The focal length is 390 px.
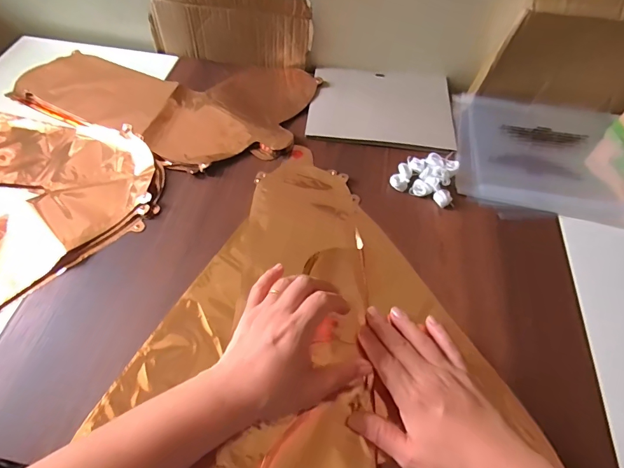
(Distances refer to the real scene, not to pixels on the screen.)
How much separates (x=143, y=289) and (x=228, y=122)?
0.262 meters

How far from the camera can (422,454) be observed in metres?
0.301

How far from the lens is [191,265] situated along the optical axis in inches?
16.36

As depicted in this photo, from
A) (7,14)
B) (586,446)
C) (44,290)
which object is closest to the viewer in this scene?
(586,446)

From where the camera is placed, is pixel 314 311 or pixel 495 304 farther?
pixel 495 304

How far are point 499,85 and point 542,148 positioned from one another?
0.115m

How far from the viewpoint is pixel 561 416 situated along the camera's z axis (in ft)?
1.198

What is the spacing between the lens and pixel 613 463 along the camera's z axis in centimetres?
34.3

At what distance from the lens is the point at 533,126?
570mm

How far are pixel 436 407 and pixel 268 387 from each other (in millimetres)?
130

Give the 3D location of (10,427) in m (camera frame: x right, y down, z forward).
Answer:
(-0.257, 0.164, 0.321)

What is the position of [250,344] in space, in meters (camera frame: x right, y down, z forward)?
(-0.051, 0.089, 0.315)

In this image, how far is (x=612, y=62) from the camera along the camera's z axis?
0.526m

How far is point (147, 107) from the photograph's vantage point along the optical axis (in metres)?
0.552

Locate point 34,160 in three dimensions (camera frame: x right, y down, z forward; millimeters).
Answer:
(-371, -98, 496)

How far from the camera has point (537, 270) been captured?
44.1cm

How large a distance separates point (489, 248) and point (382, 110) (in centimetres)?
25.2

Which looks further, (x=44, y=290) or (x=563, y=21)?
(x=563, y=21)

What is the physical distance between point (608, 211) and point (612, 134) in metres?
0.171

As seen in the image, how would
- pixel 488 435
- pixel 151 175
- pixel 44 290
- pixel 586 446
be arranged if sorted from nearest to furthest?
pixel 488 435, pixel 586 446, pixel 44 290, pixel 151 175

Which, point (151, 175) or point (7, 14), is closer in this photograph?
point (151, 175)

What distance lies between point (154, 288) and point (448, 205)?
35.1 cm

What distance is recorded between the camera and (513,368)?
1.267ft
